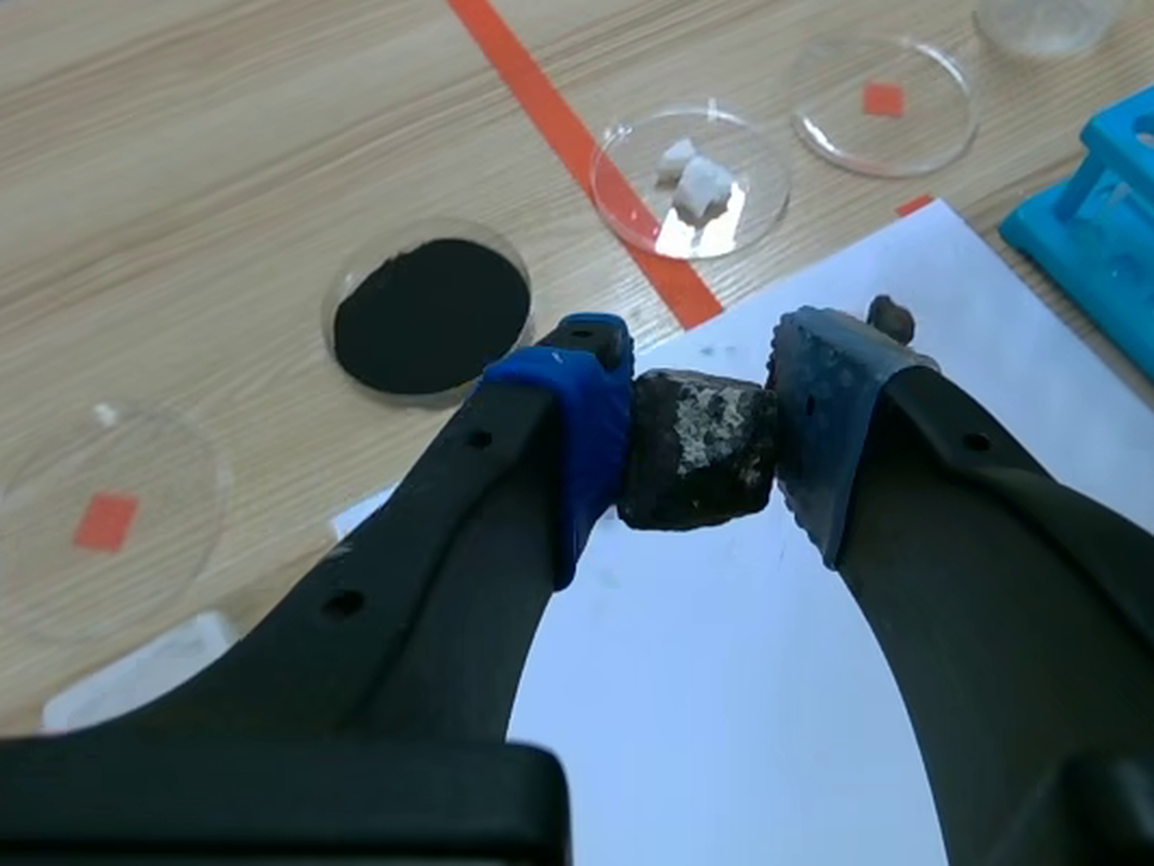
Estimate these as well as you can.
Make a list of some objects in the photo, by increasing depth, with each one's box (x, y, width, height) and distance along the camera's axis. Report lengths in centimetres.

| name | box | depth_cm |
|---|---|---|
| small dark rock | [617, 370, 160, 160] | 13.5 |
| white plastic object | [41, 611, 197, 123] | 28.9 |
| small dark rock | [866, 294, 50, 52] | 33.8 |
| black powder | [333, 238, 197, 158] | 36.3 |
| white plastic object | [673, 156, 61, 69] | 38.3 |
| white plastic object | [658, 136, 39, 50] | 39.2 |
| clear petri dish | [591, 100, 199, 160] | 39.8 |
| clear petri dish | [790, 35, 189, 143] | 42.1 |

